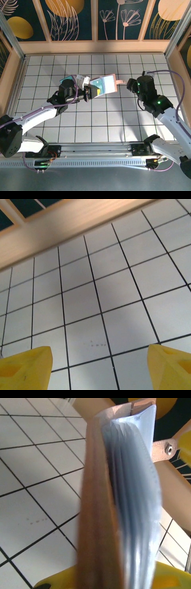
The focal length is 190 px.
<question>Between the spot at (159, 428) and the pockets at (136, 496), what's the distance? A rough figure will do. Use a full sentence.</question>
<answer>The segment joining the spot at (159, 428) and the pockets at (136, 496) has a length of 63 cm.</answer>
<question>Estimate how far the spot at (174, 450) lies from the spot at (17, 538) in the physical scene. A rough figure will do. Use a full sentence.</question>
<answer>The spot at (174, 450) lies at a distance from the spot at (17, 538) of about 26 cm.</answer>
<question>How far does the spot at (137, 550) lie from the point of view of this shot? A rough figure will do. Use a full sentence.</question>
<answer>In camera coordinates, the spot at (137, 550) has a depth of 6 cm.</answer>
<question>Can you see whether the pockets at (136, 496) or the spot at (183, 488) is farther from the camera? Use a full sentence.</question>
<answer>Comparing how far the pockets at (136, 496) and the spot at (183, 488) are from the camera, the farther is the spot at (183, 488).</answer>
